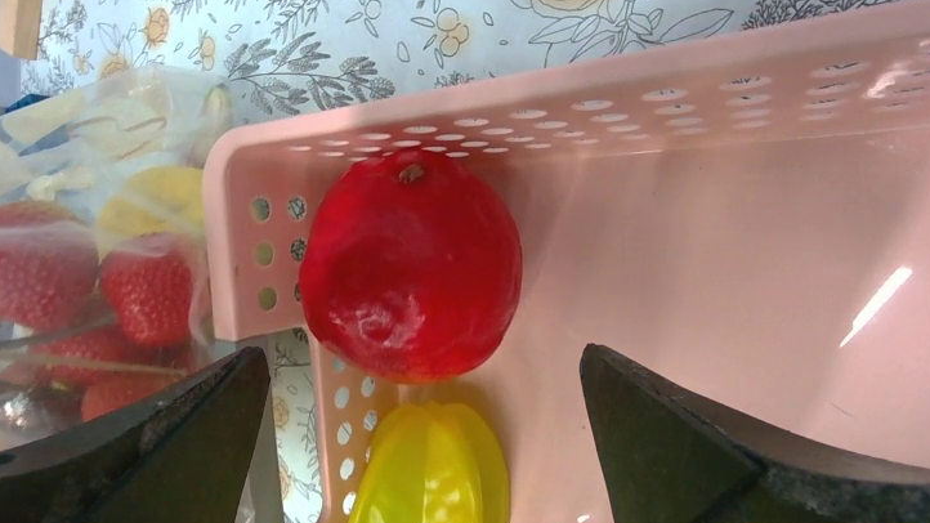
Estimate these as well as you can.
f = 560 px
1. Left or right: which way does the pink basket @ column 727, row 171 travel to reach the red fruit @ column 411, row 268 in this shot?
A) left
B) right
A
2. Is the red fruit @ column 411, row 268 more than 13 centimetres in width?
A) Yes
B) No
B
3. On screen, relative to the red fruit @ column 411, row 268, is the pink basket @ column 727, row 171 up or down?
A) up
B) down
A
